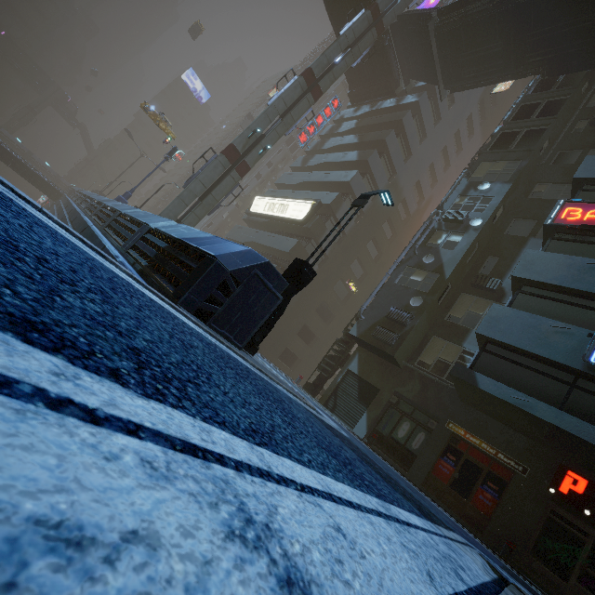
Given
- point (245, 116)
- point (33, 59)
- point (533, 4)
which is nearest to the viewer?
point (533, 4)

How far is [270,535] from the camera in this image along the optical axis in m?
0.77

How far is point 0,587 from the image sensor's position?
12.6 inches

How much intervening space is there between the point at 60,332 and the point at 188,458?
569 mm

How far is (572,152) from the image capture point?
1820 centimetres

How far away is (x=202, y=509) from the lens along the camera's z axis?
65cm

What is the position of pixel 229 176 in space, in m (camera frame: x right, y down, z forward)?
(-4.93, -8.76, 21.47)

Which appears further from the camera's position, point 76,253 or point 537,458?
point 537,458

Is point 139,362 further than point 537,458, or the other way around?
point 537,458

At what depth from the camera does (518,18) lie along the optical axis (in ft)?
61.4

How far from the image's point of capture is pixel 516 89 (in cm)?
4131

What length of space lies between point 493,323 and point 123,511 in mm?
13637

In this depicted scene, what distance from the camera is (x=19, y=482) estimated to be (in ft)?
1.36

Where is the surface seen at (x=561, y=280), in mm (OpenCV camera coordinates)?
(9988, -649, 11234)

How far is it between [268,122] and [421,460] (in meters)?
23.3

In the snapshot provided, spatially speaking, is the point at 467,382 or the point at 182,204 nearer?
the point at 467,382

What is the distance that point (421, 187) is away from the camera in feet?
113

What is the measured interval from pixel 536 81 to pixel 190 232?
27.5 meters

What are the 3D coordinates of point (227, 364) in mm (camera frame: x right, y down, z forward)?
(-737, 708, 3123)

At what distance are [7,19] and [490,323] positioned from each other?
116256mm

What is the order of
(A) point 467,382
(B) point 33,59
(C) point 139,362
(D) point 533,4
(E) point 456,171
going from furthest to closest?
(B) point 33,59 → (E) point 456,171 → (D) point 533,4 → (A) point 467,382 → (C) point 139,362

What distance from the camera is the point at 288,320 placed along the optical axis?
28.0 m

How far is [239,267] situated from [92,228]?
11.0 metres
